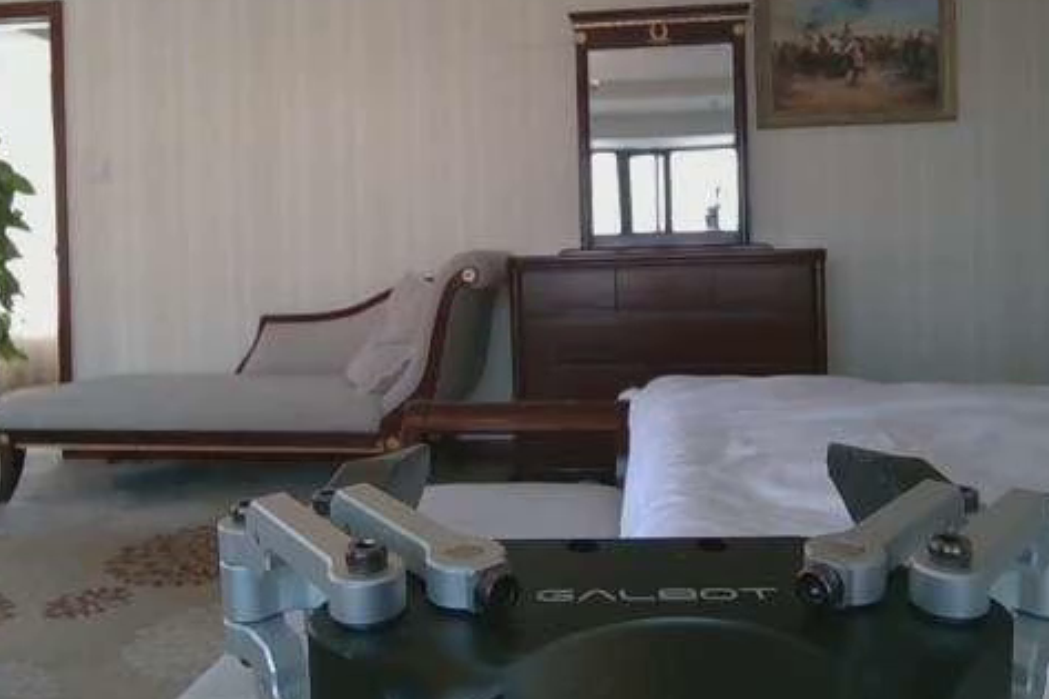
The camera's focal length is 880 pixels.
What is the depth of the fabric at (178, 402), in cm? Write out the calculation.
Real size ~ 141.0 cm
Edges: (1, 400), (378, 405)
Apparent size = sqrt((378 - 1)**2 + (405 - 400)**2) = 377 px
Distance = focal length * real size / apparent size = 880 * 141.0 / 377 = 329.1 cm
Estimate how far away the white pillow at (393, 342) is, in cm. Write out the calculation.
Real size ~ 49.4 cm
Edges: (364, 392), (429, 281)
Apparent size = sqrt((429 - 364)**2 + (392 - 281)**2) = 129 px
Distance = focal length * real size / apparent size = 880 * 49.4 / 129 = 337.0 cm
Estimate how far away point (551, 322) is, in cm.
319.9
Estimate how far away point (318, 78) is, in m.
3.766
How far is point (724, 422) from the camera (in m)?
1.314
